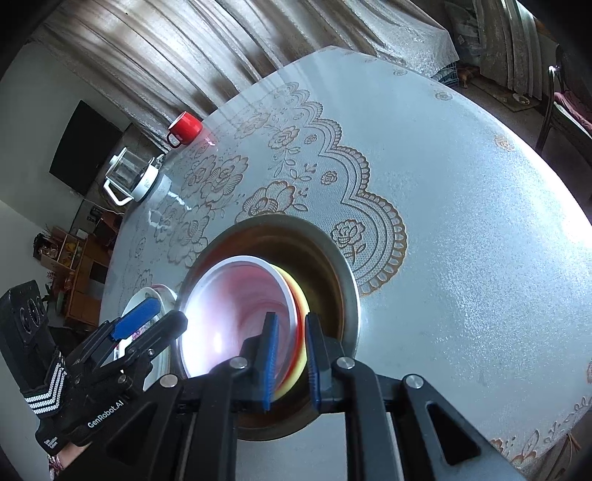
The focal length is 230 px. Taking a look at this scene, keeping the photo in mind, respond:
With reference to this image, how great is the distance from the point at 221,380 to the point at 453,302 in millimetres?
158

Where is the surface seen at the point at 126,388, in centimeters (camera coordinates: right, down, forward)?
(-9.1, 7.2, 8.5)

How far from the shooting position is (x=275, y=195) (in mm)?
275

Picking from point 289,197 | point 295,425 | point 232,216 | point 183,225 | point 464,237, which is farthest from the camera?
point 183,225

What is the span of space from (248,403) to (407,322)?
0.13 metres

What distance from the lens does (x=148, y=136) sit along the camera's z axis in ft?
4.82

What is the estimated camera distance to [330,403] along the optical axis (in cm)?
6.4

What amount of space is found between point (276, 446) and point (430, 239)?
222mm

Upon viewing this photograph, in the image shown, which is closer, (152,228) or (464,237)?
(464,237)

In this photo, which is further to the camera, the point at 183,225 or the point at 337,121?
the point at 183,225

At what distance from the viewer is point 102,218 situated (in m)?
1.91

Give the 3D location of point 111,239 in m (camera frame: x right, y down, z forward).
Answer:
(-2.208, -0.234, 2.148)

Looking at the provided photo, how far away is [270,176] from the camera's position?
298mm

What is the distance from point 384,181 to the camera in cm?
20.4

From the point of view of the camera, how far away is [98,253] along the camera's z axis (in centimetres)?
225.1

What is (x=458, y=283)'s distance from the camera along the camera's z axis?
136 mm

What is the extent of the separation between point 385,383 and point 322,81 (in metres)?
0.51
